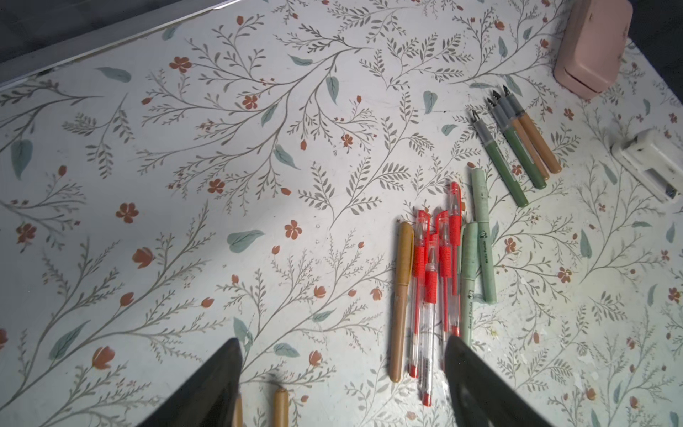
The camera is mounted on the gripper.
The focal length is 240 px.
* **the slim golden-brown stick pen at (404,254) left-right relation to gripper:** right
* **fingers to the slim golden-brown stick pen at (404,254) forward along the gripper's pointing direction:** 129 mm
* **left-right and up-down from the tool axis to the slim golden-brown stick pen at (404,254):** right: 61 mm and down: 50 mm
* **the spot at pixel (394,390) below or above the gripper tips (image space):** below
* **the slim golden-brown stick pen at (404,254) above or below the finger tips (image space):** above
